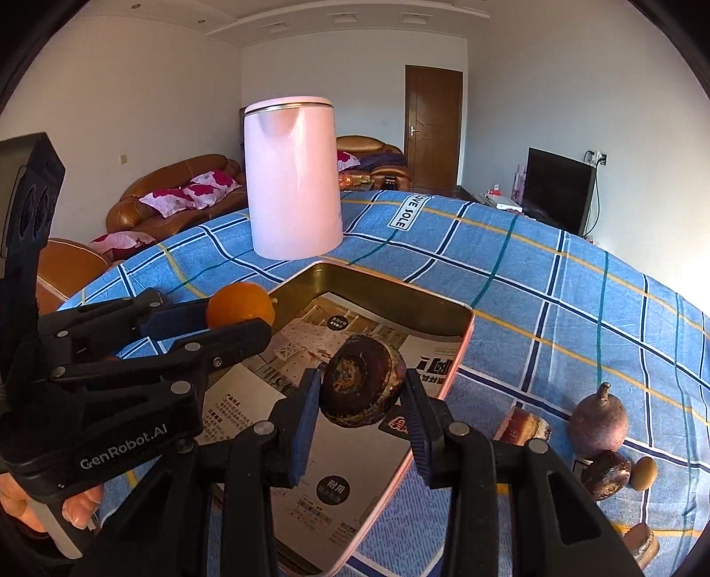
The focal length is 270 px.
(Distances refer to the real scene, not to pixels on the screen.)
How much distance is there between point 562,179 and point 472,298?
1609 mm

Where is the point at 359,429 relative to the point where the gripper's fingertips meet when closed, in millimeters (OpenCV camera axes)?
(0, 42, 33)

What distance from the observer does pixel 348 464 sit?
0.142m

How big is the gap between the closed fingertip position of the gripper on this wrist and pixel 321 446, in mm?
61

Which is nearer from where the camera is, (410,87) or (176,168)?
(176,168)

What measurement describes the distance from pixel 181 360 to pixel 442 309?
7.07 inches

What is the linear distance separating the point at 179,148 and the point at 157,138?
384 millimetres

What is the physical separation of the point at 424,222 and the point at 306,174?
0.182 metres

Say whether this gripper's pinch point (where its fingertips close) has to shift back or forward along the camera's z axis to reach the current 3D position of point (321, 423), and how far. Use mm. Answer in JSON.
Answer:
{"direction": "forward", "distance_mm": 36}

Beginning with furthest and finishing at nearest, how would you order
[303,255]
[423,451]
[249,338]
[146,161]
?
[146,161] → [303,255] → [249,338] → [423,451]

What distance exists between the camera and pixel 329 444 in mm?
153

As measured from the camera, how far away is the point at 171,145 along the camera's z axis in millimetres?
2234

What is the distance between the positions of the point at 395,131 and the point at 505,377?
4256mm

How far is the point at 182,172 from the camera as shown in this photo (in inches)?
83.95

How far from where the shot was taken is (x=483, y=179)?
2927mm

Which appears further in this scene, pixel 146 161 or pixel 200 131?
pixel 200 131

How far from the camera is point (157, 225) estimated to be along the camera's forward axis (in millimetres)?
1494

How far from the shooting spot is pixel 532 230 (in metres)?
0.316

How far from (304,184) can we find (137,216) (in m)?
2.221

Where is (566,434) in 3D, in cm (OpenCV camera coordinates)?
(15.3, 9.5, 13.9)

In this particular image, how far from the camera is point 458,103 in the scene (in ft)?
10.216

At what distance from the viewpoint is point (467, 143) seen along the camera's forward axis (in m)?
3.378

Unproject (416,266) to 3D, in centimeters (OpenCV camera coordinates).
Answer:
(7.3, -4.8, 33.2)

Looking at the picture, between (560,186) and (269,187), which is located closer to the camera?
(269,187)

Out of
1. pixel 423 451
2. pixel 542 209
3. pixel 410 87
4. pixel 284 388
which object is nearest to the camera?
pixel 423 451

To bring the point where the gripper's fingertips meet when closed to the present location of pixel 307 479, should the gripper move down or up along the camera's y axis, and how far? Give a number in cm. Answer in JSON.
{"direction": "down", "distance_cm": 6.5}

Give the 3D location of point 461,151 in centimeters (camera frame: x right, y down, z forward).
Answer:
(163.0, -243.5, 357.5)
